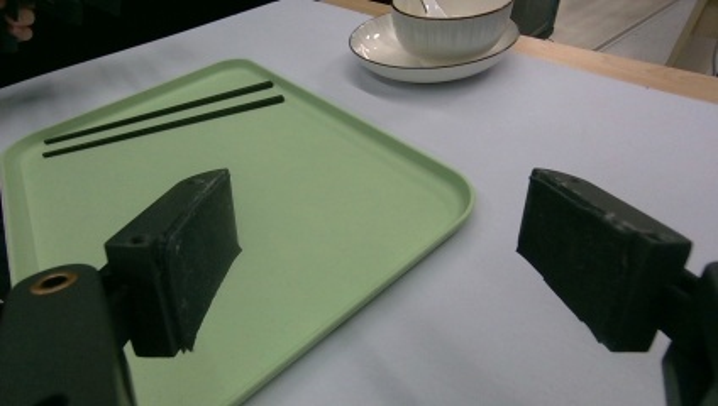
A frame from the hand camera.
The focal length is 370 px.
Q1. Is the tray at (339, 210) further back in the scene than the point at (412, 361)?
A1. yes

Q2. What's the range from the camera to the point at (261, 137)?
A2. That's 33.7 centimetres.

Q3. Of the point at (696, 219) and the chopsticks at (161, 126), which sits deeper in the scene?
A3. the chopsticks at (161, 126)

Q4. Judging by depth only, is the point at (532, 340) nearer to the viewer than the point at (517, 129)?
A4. yes

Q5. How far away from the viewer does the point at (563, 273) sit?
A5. The depth is 8.8 centimetres.

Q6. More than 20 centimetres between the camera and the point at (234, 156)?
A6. yes

